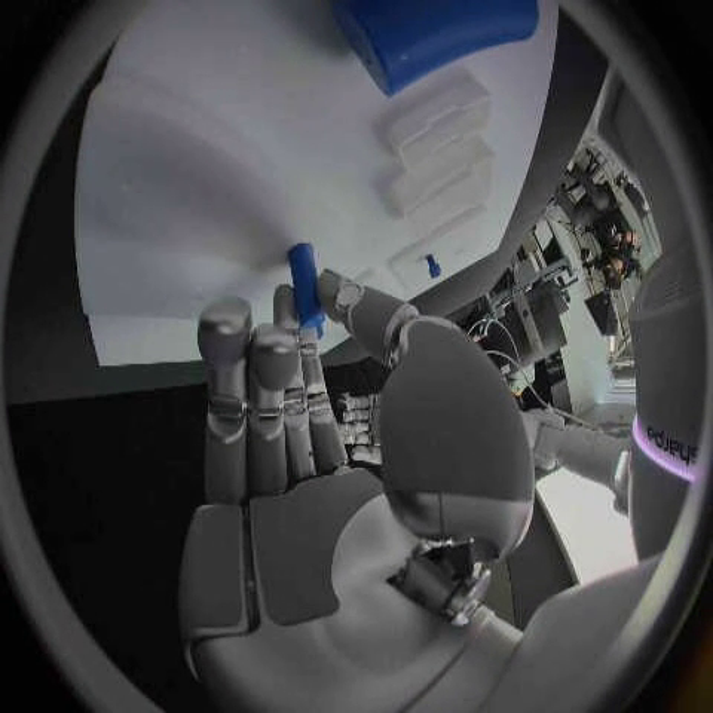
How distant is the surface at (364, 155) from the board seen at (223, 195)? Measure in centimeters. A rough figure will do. 7cm
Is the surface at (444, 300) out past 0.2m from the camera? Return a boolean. true
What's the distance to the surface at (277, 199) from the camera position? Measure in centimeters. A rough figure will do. 8cm
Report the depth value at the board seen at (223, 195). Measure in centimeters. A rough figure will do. 7cm
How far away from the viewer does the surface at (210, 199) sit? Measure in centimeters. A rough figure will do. 6cm
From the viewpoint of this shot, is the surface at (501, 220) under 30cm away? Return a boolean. true
